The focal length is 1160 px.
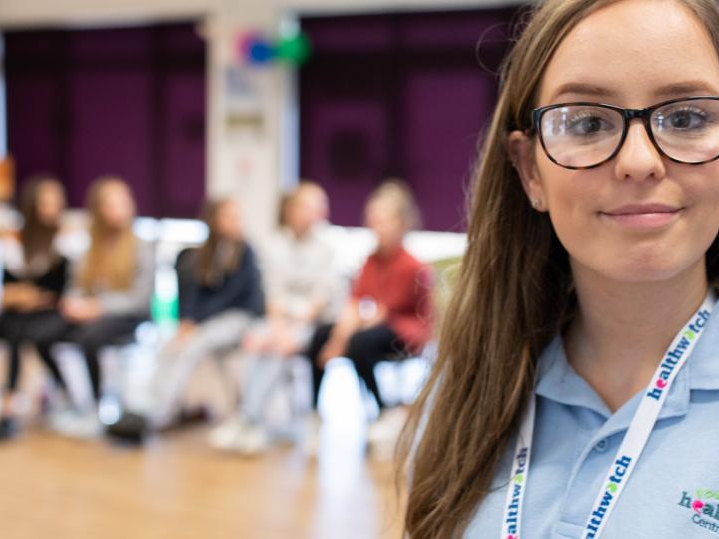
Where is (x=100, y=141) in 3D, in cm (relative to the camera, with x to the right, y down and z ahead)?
(-229, -114, 1036)

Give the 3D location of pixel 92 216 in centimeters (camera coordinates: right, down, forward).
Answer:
(-138, -28, 603)

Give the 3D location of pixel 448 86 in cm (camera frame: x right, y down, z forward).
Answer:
(65, -133, 842)

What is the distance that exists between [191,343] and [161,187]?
4.45 m

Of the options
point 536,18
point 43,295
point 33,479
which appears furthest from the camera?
point 43,295

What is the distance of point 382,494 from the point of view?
4.81m

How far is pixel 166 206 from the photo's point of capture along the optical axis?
9952mm

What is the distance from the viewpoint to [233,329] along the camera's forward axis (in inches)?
227

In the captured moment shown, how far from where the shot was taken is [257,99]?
8969 millimetres

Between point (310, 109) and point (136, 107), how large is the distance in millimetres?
1849

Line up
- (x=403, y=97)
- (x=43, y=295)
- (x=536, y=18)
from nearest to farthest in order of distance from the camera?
(x=536, y=18)
(x=43, y=295)
(x=403, y=97)

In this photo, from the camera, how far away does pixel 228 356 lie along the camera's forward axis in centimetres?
589

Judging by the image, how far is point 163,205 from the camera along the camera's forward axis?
32.7 ft

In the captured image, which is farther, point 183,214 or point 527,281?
point 183,214

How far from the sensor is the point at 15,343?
19.8ft

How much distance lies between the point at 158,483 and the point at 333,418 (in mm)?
1292

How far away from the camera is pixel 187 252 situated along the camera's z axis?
6.00 m

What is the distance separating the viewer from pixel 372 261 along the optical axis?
5.57 meters

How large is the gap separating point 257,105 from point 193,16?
3.57ft

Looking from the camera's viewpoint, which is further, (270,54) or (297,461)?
(270,54)

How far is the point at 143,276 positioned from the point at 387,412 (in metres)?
1.47

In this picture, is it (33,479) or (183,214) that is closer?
(33,479)

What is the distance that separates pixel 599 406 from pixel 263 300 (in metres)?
4.76
